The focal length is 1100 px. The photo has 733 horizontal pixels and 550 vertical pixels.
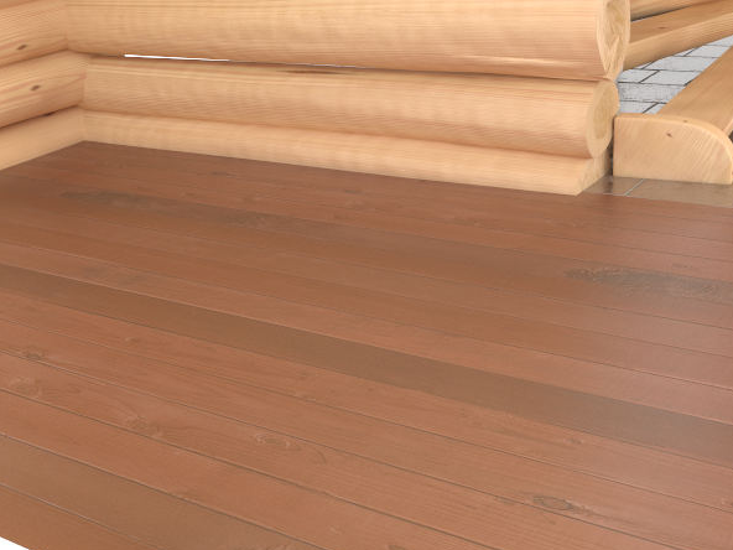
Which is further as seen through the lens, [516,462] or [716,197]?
[716,197]

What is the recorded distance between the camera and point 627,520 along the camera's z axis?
2.57 meters

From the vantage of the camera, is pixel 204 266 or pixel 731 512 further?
pixel 204 266

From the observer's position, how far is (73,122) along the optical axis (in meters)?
6.36

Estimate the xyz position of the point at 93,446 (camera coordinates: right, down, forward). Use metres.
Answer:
(-0.76, 0.48, 3.03)

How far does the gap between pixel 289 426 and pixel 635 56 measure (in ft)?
10.7

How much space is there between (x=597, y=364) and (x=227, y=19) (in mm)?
3063

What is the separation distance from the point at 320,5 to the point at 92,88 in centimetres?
174

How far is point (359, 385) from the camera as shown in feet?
10.8

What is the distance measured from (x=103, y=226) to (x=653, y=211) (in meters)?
2.36

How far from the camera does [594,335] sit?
138 inches

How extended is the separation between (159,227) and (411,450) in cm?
225

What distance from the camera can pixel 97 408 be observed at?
3240mm

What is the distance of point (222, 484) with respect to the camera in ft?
9.21

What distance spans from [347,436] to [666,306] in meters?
1.28

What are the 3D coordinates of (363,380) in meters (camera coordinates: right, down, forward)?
(-0.01, 0.32, 3.31)

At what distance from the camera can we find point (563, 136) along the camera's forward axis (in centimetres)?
479

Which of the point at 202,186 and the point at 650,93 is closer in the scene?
the point at 202,186

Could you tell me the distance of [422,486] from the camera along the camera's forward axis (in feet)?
9.03

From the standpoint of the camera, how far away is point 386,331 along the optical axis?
3630 millimetres

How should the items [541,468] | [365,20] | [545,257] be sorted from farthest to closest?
[365,20] → [545,257] → [541,468]

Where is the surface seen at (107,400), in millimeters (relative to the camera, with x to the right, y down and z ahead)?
(-786, 381, 3282)

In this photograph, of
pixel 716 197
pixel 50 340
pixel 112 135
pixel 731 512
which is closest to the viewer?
pixel 731 512
